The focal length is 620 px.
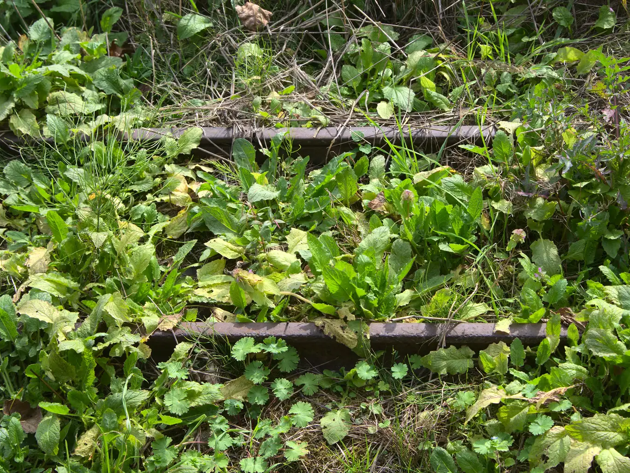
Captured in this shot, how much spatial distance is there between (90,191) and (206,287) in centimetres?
82

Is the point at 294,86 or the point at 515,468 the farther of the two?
the point at 294,86

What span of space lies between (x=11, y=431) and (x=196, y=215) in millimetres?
1205

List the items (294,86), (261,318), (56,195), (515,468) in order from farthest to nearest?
(294,86)
(56,195)
(261,318)
(515,468)

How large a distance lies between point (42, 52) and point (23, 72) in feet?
1.37

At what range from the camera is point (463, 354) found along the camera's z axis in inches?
94.2

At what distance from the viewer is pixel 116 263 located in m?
2.76

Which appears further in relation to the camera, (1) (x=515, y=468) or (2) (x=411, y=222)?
(2) (x=411, y=222)

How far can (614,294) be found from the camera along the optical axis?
2.43 metres

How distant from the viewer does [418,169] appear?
311 cm

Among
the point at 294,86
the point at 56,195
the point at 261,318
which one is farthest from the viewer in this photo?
the point at 294,86

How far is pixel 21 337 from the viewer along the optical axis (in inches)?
99.0

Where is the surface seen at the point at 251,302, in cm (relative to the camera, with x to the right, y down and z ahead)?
(-27, 28, 266)

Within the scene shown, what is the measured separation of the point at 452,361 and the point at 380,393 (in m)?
0.31

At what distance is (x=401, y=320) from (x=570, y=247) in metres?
0.84

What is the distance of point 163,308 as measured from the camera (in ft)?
8.64

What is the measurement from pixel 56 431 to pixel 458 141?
227cm

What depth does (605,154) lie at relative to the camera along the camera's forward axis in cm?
263

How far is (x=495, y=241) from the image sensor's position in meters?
2.86

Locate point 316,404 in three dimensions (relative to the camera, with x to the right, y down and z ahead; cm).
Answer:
(1, 65, 241)

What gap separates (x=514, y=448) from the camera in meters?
2.19

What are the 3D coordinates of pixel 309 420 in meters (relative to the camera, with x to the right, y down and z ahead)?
(-0.02, 0.68, 2.29)

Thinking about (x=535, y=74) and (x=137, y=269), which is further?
(x=535, y=74)
